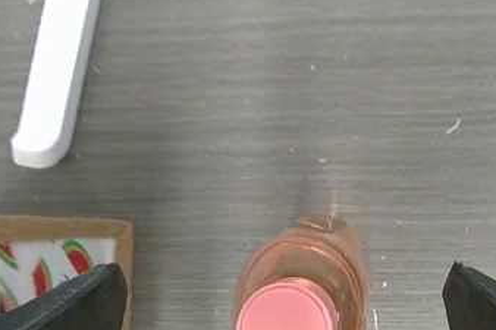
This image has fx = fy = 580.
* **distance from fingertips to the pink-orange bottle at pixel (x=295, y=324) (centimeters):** 4
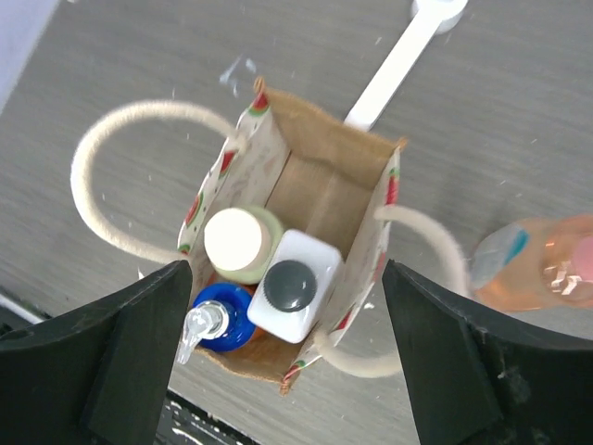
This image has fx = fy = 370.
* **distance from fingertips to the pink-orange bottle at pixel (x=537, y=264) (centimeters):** 19
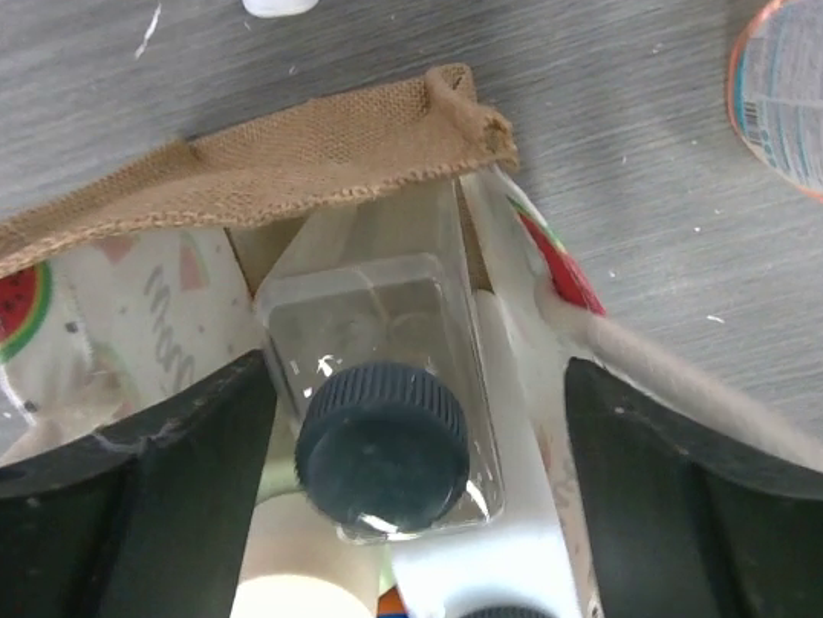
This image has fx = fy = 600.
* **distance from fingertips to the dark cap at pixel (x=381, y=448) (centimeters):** 4
